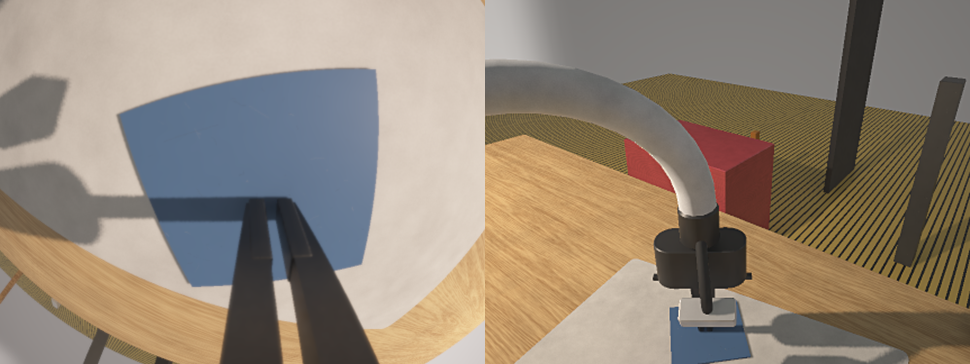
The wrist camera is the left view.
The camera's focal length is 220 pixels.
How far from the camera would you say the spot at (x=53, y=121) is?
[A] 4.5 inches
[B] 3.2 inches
[B] 3.2 inches
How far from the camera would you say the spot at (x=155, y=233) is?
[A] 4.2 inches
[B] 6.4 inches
[A] 4.2 inches
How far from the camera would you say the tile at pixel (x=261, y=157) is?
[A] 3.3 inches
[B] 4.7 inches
[A] 3.3 inches
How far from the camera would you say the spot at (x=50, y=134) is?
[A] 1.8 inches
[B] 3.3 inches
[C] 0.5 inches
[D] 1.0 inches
[B] 3.3 inches
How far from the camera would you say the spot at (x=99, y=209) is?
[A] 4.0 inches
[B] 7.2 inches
[A] 4.0 inches
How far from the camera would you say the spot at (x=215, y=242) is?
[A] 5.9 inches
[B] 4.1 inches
[B] 4.1 inches
